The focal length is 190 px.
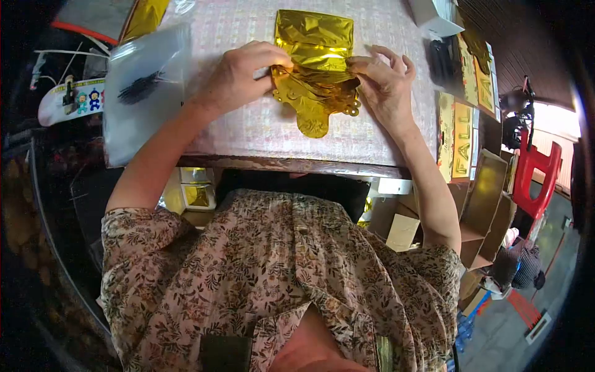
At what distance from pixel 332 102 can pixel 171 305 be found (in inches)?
12.53

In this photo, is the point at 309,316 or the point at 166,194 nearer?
the point at 309,316

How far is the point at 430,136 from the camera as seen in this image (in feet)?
0.990

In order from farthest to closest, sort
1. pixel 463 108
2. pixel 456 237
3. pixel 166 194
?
pixel 166 194
pixel 463 108
pixel 456 237

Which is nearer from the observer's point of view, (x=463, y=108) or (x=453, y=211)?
(x=453, y=211)

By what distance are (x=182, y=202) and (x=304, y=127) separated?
3.137 ft

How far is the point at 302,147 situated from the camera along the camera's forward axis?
0.299 meters

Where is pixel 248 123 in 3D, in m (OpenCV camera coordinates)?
(-0.071, -0.098, 0.286)

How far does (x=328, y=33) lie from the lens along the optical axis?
0.807ft

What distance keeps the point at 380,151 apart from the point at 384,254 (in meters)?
0.187

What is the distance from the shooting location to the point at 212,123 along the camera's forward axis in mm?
283

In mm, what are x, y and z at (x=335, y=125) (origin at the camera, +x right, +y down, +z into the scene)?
(68, -97, 296)

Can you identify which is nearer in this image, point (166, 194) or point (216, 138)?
point (216, 138)

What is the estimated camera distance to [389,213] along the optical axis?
98.9 cm

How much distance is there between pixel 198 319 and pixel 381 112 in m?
0.363

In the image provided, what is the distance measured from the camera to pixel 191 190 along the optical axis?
3.133 ft

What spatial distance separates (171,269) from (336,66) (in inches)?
15.86

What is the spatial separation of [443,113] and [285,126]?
1.073 ft

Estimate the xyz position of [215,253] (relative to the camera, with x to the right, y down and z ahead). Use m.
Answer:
(-0.102, 0.090, 0.226)

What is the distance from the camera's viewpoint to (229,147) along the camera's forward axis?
0.289 m

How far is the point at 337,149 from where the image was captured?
0.304 m

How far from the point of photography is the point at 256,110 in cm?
28.5

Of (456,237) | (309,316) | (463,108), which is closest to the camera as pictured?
(309,316)
